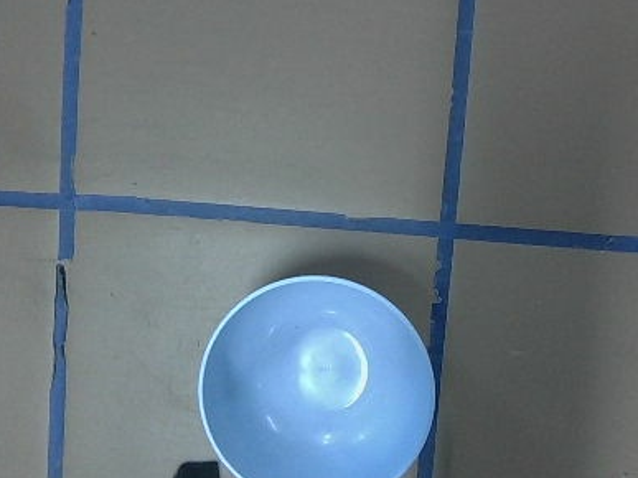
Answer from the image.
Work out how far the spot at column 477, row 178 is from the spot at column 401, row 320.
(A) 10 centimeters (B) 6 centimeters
A
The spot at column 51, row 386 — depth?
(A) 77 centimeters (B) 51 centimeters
B
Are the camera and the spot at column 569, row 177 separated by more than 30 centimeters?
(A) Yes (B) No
A
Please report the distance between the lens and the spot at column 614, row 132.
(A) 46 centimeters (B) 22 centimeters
A
